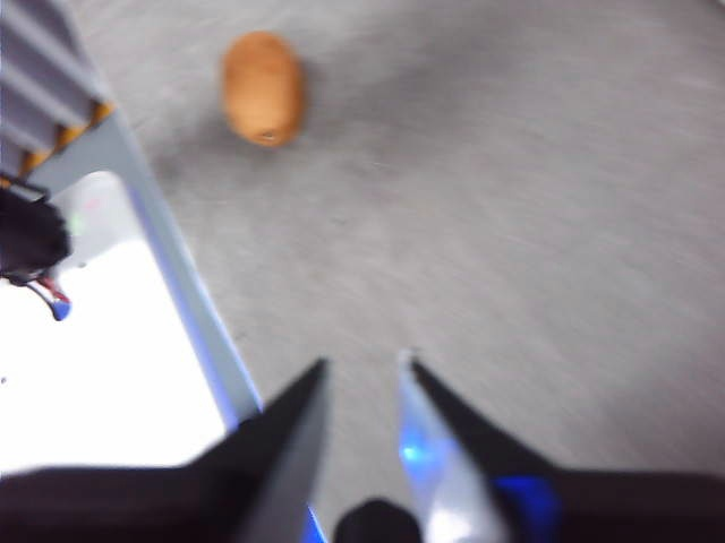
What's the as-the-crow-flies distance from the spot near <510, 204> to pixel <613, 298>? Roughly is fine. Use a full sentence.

As the crow flies, the spot near <510, 204> to pixel <613, 298> is 86 mm.

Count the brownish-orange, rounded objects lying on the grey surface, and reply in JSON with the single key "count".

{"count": 1}

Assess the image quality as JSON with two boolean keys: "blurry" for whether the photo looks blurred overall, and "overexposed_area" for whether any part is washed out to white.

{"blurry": true, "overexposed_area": true}

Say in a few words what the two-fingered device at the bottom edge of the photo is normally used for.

gripping and picking up objects

